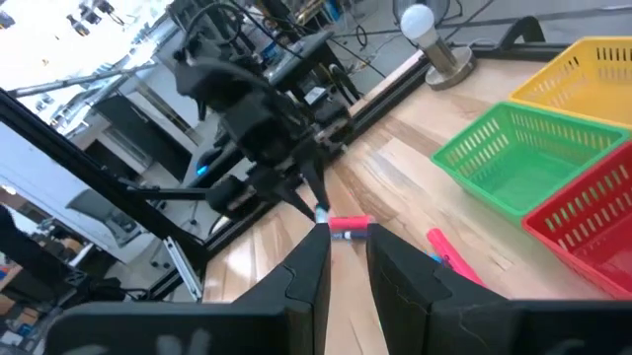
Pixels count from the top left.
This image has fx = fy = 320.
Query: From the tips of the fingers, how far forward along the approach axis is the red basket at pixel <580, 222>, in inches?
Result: Around 5.6 in to go.
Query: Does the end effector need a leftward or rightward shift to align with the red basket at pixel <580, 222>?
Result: Confirmed: right.
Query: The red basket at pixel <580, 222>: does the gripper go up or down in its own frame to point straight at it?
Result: The gripper should go down.
